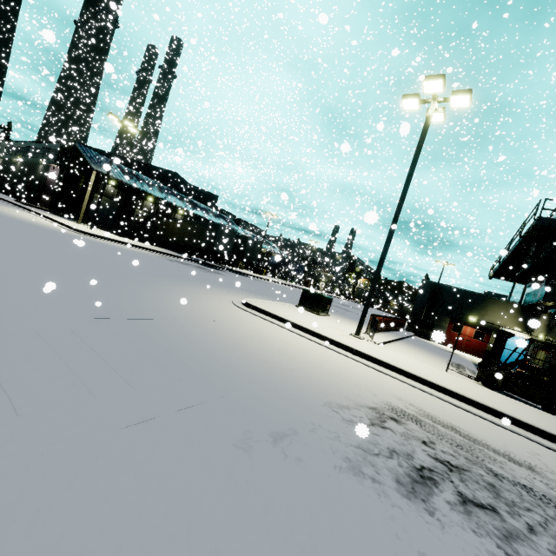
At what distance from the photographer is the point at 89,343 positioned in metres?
4.00

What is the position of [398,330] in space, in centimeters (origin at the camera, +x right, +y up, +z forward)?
(931, -406, 2150)

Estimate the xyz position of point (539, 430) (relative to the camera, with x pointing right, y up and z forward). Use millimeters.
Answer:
(5913, -3453, 6297)

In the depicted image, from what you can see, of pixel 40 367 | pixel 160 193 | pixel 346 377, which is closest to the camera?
pixel 40 367

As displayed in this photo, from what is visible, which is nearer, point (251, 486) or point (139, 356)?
point (251, 486)

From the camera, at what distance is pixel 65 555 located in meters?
1.51

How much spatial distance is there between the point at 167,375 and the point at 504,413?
773 cm

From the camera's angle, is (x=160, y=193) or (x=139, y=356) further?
(x=160, y=193)

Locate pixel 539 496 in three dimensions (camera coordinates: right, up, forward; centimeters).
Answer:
(354, -296, 377)

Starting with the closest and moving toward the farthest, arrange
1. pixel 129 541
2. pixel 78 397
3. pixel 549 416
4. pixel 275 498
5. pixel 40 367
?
pixel 129 541 → pixel 275 498 → pixel 78 397 → pixel 40 367 → pixel 549 416

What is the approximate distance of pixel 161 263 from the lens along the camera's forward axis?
698 inches

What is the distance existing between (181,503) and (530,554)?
3293 millimetres

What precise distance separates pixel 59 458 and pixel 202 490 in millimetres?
1093

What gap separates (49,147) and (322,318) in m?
39.5

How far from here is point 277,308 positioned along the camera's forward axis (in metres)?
12.0

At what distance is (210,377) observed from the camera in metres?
4.15

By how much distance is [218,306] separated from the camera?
9.82 metres

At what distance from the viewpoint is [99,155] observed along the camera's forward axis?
100 ft

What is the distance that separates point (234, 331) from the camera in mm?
7242

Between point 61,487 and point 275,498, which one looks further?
point 275,498

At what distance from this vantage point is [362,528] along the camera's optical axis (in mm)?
2311

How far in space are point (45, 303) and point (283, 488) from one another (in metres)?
5.11

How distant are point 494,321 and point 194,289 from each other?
2362 cm
